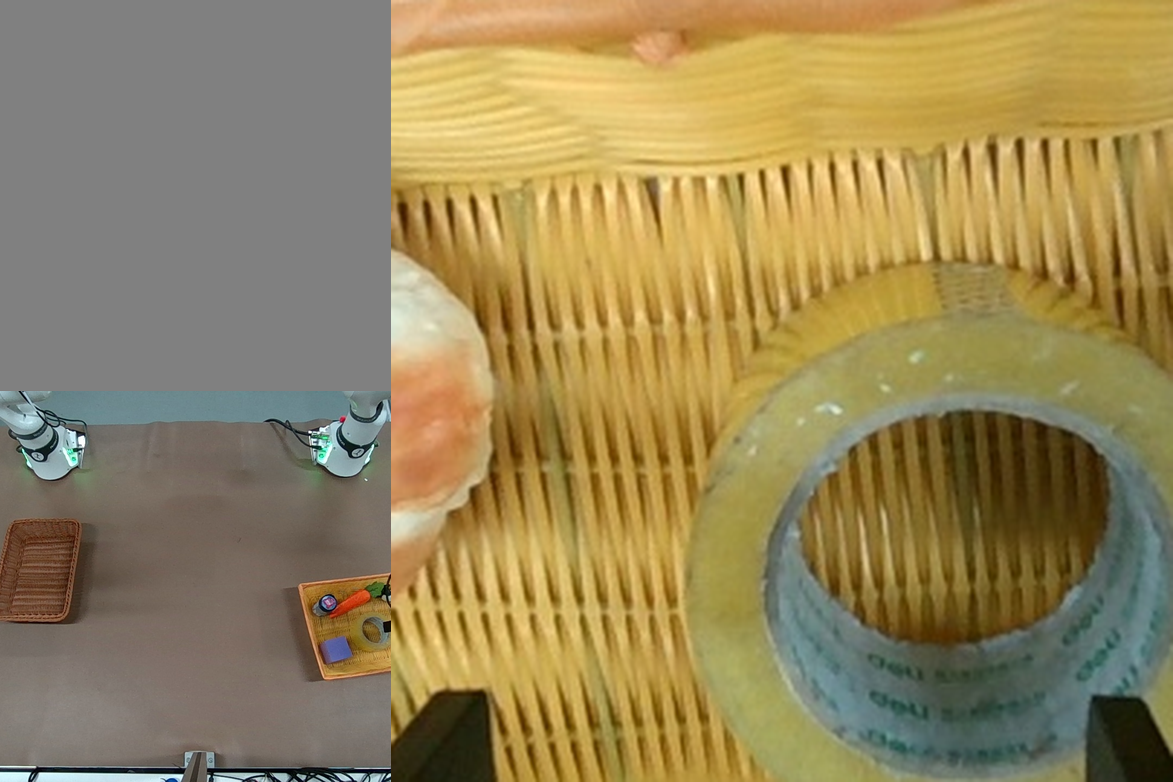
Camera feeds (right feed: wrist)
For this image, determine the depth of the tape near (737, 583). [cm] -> I'd estimate 21.4 cm.
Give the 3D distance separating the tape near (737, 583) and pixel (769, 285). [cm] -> approx 6.9 cm
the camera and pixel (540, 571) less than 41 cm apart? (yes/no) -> Yes
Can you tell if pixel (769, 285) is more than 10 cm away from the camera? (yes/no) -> Yes
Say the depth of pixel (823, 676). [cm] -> Somewhere near 23.5 cm.
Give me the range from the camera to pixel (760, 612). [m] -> Roughly 0.216 m from the viewpoint.
